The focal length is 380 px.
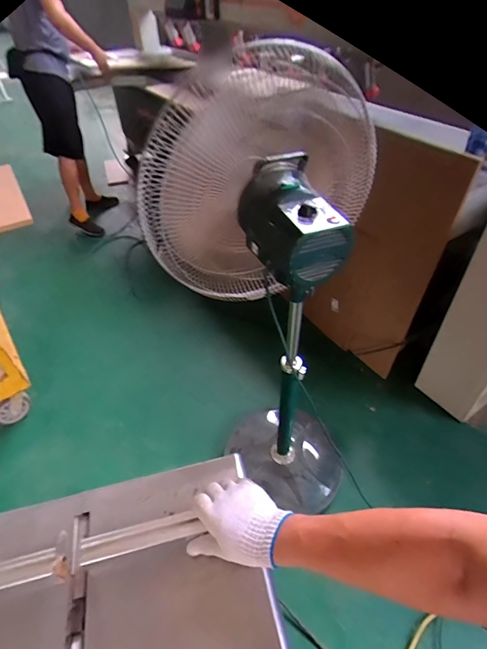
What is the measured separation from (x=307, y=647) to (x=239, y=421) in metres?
0.75

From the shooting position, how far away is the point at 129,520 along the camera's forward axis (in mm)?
610

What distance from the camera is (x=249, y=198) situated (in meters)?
0.69

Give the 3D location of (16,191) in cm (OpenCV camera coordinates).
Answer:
(-87.2, -51.0, 145.4)

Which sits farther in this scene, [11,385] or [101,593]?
[11,385]

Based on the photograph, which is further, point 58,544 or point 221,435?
point 221,435

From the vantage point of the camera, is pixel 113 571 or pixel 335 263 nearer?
pixel 113 571

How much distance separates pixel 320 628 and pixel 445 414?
1.01 metres

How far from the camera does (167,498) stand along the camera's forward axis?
0.62 meters

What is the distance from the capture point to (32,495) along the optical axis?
1.43m

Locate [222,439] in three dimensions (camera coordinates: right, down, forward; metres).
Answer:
(-0.087, 0.478, 1.572)

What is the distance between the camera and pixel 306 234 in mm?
590

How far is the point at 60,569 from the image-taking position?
54.2cm

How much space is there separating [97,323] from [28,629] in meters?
1.83

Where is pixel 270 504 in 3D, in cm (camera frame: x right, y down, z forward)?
(3.9, 25.9, 54.6)

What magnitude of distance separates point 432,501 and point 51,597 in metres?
1.47

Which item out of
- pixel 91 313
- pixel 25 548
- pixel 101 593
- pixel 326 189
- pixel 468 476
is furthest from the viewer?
pixel 91 313

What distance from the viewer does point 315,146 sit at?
2.813ft

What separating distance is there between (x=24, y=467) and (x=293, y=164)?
146.5cm

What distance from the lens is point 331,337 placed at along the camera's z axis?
241.5 cm

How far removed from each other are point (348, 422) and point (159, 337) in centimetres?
121.9

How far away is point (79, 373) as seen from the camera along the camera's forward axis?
6.860ft

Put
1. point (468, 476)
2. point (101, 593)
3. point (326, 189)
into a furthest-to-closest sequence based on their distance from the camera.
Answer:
point (468, 476)
point (326, 189)
point (101, 593)
